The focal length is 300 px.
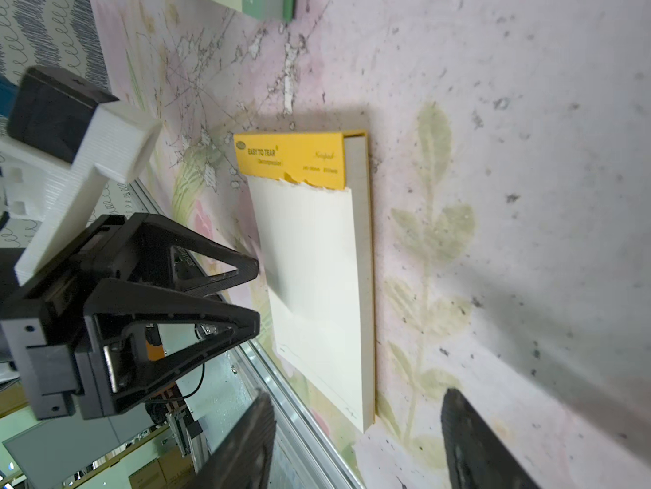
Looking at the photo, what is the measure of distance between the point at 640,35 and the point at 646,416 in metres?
0.088

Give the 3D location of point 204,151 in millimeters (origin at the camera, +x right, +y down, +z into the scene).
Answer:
(-100, -73, 261)

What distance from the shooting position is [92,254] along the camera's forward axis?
0.570 feet

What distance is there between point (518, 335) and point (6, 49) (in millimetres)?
645

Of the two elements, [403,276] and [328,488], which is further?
[328,488]

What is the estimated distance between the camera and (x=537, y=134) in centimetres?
7.4

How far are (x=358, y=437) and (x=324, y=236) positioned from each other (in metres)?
0.135

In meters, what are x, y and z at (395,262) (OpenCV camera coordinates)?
(0.031, 0.007, 0.127)

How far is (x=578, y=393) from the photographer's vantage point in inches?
3.30

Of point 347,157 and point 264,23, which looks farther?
point 264,23

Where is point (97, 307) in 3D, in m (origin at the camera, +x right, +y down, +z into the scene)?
(-0.100, 0.026, 0.145)

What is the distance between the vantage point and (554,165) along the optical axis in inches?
2.87

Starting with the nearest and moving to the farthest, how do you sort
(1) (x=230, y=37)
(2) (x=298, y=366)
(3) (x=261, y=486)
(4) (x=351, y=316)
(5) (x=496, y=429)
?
(3) (x=261, y=486), (5) (x=496, y=429), (4) (x=351, y=316), (1) (x=230, y=37), (2) (x=298, y=366)

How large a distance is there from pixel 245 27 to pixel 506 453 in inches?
7.95

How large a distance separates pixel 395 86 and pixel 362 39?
0.022m

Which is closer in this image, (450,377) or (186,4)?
(450,377)

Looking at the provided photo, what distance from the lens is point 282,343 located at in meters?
0.218

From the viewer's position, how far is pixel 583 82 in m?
0.064

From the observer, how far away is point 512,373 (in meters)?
0.099

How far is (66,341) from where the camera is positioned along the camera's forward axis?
0.147 m

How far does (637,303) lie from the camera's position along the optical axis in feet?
0.220

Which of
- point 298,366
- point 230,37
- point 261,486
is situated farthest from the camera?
point 298,366

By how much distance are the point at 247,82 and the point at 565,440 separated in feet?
0.694
